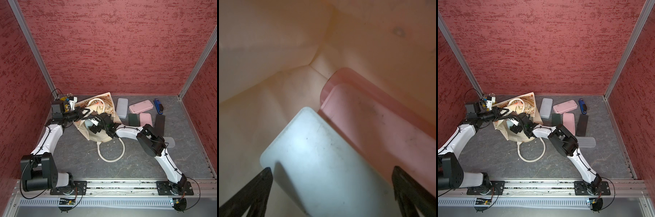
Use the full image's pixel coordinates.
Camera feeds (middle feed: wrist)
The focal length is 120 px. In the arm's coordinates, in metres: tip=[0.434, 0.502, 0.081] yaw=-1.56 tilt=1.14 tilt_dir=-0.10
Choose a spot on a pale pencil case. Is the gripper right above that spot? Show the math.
Pale pencil case: at (324, 159)
Where the gripper would land: (327, 178)
Error right in the picture ≈ -0.005 m
Error up in the picture ≈ 0.013 m
Picture right, in the arm's axes = (cos(yaw), sin(yaw)) = (cos(-1.56), sin(-1.56)) = (0.011, -1.000)
Picture up, in the arm's axes = (-sin(yaw), cos(yaw)) = (1.000, 0.011)
Move = error right × picture right + error up × picture up = -0.005 × (0.011, -1.000) + 0.013 × (1.000, 0.011) = (0.013, 0.005) m
New position = tip + move = (0.434, 0.502) + (0.013, 0.005) = (0.447, 0.507) m
Length of the move = √(0.013² + 0.005²) = 0.014 m
Lined up (within 0.02 m)? 0.014 < 0.02, so yes
